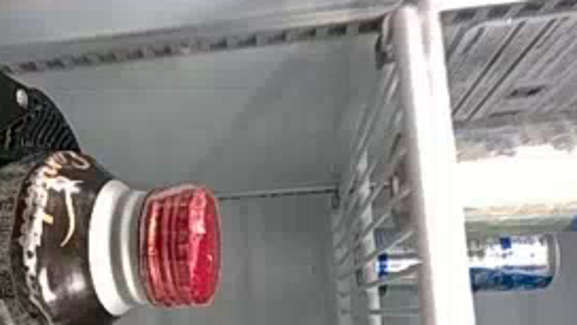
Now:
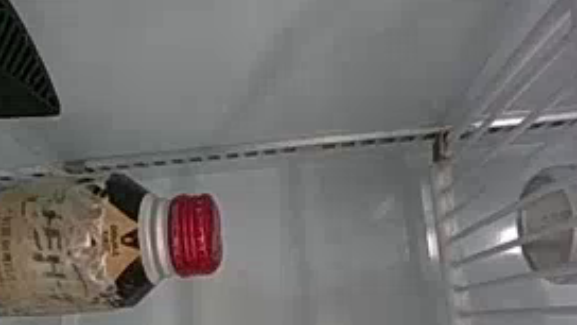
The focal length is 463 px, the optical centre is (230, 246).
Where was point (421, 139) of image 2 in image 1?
[323, 193]
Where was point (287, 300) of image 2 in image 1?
[234, 300]
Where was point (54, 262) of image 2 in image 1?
hidden
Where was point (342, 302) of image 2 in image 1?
[271, 302]
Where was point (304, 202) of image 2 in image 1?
[247, 233]
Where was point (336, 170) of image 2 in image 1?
[269, 211]
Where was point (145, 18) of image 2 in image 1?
[133, 148]
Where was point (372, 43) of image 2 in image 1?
[266, 154]
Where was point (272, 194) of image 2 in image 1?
[225, 227]
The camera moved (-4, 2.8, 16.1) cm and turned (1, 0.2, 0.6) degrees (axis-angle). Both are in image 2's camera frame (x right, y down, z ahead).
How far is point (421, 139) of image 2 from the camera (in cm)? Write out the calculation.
Same point in image 1: (323, 193)
Lens distortion: small
Without the rotation = (323, 193) rotated by (-1, -0.2, -0.6) degrees = (321, 200)
Disparity in x = 321 - 421 = -100 px
Pixels from centre = 321 - 230 = 91 px
Depth = (focal length · move right - pixels from centre · move ahead) / disparity = (463 · (-4) - 91 · 16.1) / (-100) = (-1852 - 1465.1) / (-100) = -3317.1 / (-100) = 33.2 cm
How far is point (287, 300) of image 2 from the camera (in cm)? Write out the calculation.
Same point in image 1: (234, 300)
Lens distortion: small
Without the rotation = (234, 300) rotated by (-1, -0.2, -0.6) degrees = (233, 308)
Disparity in x = 233 - 287 = -54 px
Pixels from centre = 233 - 230 = 3 px
Depth = (focal length · move right - pixels from centre · move ahead) / disparity = (463 · (-4) - 3 · 16.1) / (-54) = (-1852 - 48.3) / (-54) = -1900.3 / (-54) = 35.2 cm
